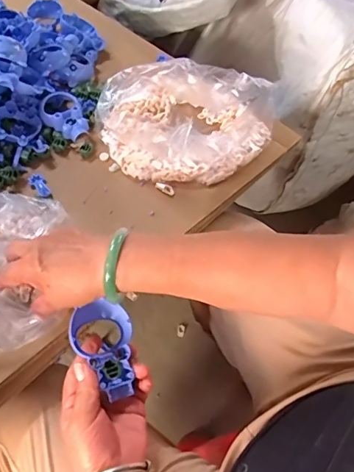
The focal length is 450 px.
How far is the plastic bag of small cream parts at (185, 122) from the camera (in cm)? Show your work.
Endpoints: (96, 120), (276, 120)
Real size ≈ 23.2 cm
Apparent size = 276 − 96 = 180 px
Depth = focal length × real size ÷ apparent size = 450 × 23.2 ÷ 180 = 58.0 cm
